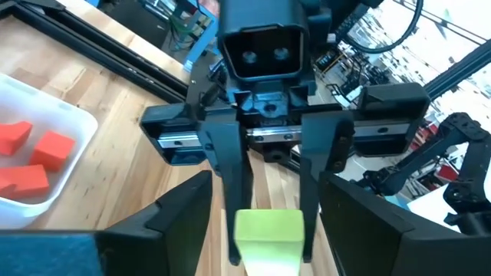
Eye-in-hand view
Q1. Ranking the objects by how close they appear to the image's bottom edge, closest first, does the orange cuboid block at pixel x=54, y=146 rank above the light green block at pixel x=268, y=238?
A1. No

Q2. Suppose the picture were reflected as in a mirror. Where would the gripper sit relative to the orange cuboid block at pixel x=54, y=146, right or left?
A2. Left

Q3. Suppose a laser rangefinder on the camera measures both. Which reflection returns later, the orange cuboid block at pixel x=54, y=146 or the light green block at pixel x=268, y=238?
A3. The orange cuboid block

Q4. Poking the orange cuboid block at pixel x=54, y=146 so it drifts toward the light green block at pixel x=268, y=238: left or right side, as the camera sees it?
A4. Left

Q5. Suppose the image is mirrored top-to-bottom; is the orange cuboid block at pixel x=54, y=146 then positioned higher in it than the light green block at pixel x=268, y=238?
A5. No

